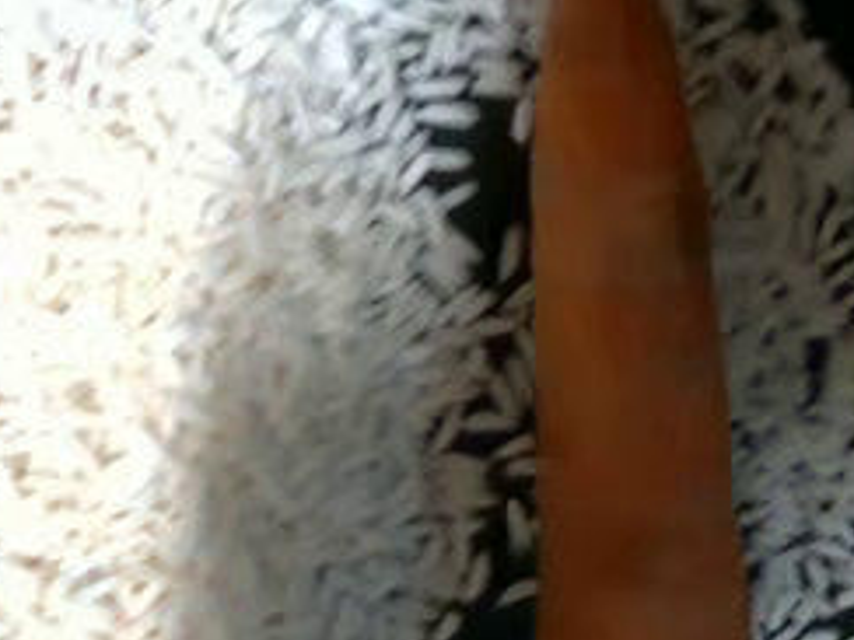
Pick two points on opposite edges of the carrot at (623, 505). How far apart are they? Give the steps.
Actual size: about 2.2 cm
Endpoints: (540, 505), (733, 505)
Size in pixels = 733 - 540 = 193 px
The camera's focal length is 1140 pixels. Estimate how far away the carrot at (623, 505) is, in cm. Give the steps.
Depth = focal length * actual size / size in pixels = 1140 * 2.2 / 193 = 13.0 cm
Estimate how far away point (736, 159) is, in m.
0.142
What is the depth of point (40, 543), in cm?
13.0
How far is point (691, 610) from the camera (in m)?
0.129
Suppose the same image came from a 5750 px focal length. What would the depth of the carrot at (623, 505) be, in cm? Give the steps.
Depth = focal length * actual size / size in pixels = 5750 * 2.2 / 193 = 65.5 cm
